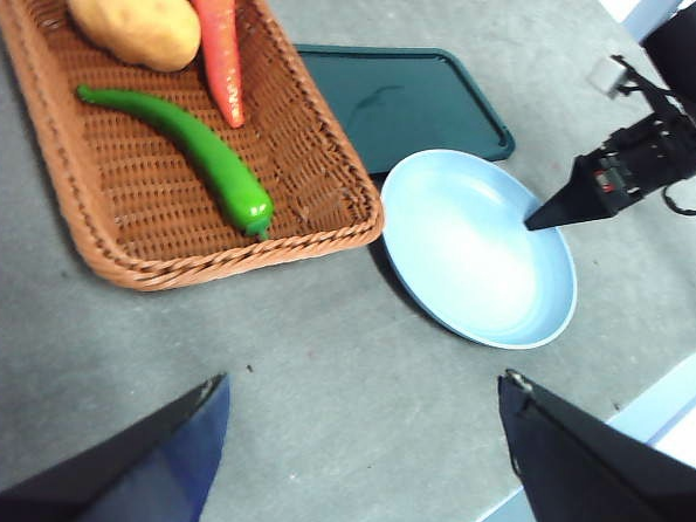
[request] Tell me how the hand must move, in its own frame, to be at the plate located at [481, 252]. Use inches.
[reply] In the end effector's own frame, reaching the plate located at [481, 252] takes a move of 4.1 inches right, 2.9 inches down and 13.8 inches forward.
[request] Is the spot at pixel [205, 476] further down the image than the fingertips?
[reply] Yes.
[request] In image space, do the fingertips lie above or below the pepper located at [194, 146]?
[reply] The fingertips appear below the pepper located at [194, 146] in the photo.
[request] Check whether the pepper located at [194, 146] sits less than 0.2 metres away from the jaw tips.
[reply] No.
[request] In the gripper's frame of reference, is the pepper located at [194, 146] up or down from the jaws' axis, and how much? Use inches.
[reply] The up/down move of the end effector in its own frame that lines it up with the pepper located at [194, 146] is 1.2 inches up.
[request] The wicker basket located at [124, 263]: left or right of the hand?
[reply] Relative to the end effector, the wicker basket located at [124, 263] falls on the left.
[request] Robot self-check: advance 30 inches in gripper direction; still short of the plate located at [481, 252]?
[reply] No.
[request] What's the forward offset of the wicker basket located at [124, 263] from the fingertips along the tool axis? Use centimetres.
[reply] Depth-wise, along the approach, the wicker basket located at [124, 263] lies in front of the fingers by 14.2 centimetres.
